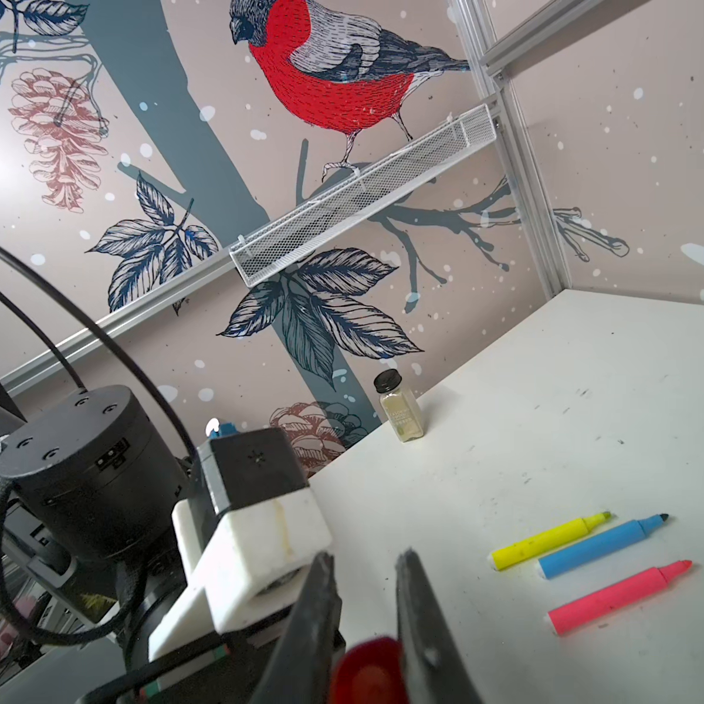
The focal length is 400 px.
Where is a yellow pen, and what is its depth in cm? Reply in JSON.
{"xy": [552, 538], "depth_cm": 38.0}
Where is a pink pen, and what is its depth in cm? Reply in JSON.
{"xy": [646, 582], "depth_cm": 31.5}
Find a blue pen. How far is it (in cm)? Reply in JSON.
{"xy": [631, 531], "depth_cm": 35.1}
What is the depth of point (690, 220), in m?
0.558
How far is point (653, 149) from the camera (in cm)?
55.6
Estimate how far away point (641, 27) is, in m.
0.497
